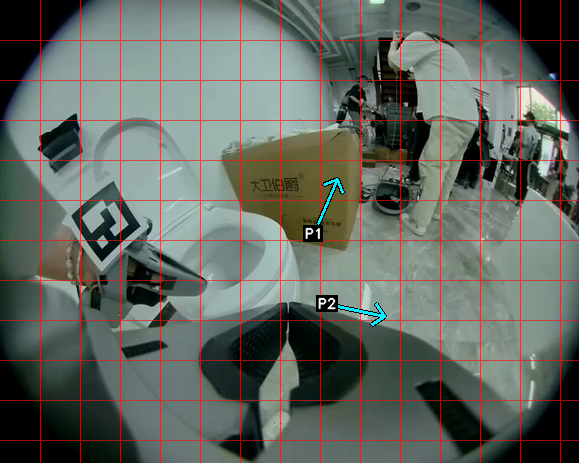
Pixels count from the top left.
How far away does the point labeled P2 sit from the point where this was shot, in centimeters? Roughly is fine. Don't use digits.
Forty-nine centimetres.
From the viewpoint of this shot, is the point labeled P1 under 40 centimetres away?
No.
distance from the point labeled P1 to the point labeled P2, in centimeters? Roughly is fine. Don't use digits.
Sixty-five centimetres.
